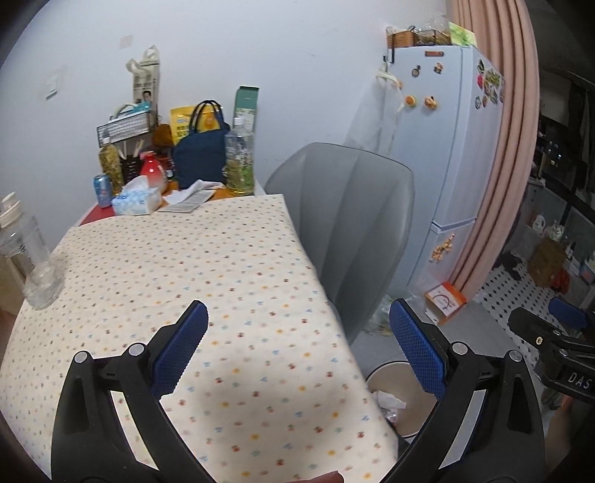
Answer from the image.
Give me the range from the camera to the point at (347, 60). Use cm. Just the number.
88

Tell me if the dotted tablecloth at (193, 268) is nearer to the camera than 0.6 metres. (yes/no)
yes

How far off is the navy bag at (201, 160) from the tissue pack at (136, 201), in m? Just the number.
0.24

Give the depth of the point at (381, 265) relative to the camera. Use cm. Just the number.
51

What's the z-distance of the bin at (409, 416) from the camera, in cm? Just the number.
50

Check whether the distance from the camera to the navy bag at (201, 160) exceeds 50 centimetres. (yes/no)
yes

